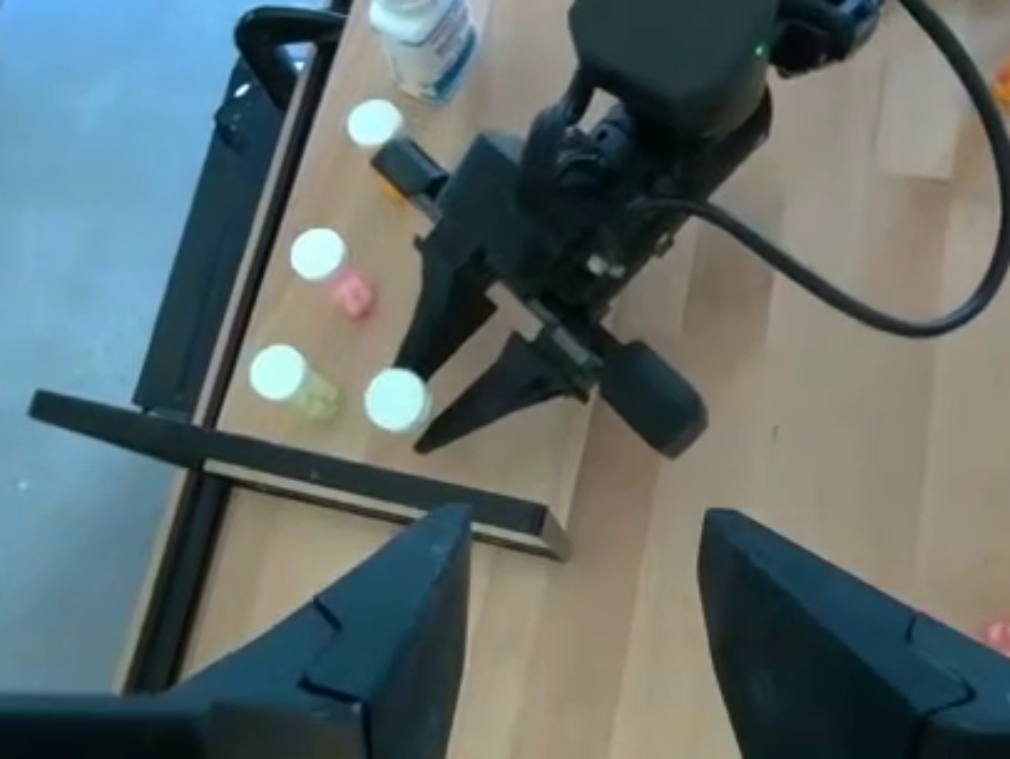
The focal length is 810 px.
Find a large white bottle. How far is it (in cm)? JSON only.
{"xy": [424, 26], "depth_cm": 41.1}
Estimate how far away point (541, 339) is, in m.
0.341
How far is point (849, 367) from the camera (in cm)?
45.3
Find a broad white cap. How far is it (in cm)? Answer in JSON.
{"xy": [396, 394], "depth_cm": 33.8}
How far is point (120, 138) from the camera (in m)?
1.477
